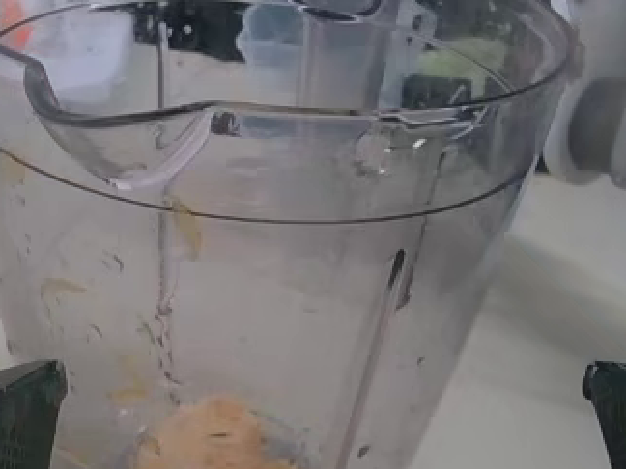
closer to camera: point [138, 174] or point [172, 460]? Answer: point [138, 174]
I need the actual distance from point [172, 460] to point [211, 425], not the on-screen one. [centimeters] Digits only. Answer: 1.4
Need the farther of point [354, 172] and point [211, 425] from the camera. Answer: point [211, 425]
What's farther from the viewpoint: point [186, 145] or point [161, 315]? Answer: point [161, 315]
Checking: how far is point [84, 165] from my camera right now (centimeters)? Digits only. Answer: 11.4
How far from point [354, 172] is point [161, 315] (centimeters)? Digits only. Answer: 4.4
